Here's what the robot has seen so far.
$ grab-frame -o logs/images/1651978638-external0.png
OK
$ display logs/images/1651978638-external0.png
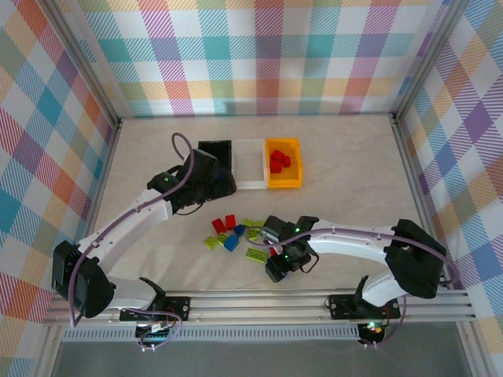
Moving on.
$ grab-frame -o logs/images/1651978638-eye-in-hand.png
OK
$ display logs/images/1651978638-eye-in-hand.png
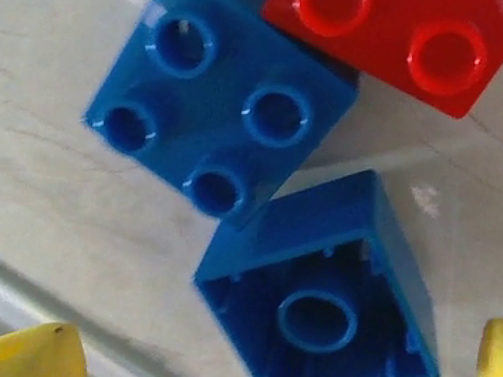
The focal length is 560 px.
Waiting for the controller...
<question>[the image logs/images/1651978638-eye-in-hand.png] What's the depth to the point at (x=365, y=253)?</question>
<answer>9.7 centimeters</answer>
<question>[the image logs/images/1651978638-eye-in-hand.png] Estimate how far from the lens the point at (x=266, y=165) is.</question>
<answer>8.5 centimeters</answer>
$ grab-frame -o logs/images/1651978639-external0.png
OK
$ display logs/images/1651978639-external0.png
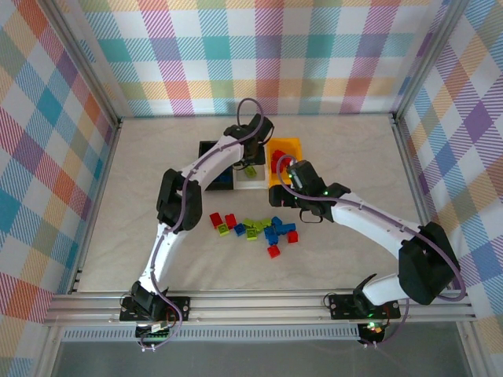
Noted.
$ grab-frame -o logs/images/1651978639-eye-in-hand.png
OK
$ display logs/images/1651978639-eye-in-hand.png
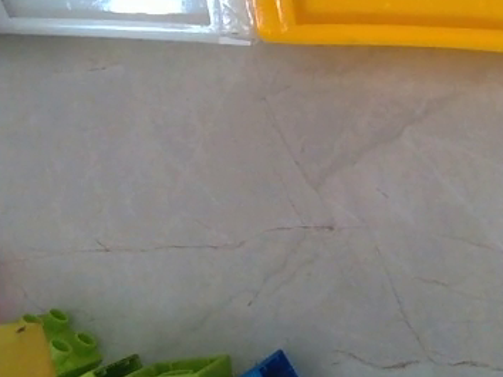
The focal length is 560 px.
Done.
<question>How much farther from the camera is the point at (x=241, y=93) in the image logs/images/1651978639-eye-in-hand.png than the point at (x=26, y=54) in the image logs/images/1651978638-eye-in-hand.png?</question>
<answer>12.2 centimeters</answer>
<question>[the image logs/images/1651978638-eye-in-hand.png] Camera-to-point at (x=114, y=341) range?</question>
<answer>14.0 centimeters</answer>
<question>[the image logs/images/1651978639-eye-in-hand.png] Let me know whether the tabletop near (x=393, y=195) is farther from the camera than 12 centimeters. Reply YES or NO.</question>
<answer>YES</answer>
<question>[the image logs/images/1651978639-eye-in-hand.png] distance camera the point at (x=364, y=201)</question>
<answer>20.9 centimeters</answer>
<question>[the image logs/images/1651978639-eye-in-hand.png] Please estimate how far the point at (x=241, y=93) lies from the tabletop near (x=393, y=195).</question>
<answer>7.4 centimeters</answer>
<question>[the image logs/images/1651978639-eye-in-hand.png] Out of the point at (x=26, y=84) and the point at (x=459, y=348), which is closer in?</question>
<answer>the point at (x=459, y=348)</answer>
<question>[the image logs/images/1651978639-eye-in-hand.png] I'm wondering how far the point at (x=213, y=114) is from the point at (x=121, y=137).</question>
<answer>4.4 centimeters</answer>
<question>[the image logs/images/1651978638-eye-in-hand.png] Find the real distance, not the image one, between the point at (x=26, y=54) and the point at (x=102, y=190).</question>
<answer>3.1 centimeters</answer>
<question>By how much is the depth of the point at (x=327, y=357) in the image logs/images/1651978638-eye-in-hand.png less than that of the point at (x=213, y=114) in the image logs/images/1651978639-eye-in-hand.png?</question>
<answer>12.7 centimeters</answer>
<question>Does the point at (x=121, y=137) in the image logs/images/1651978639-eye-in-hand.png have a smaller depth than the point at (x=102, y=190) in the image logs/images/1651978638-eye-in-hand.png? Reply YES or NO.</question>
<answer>NO</answer>
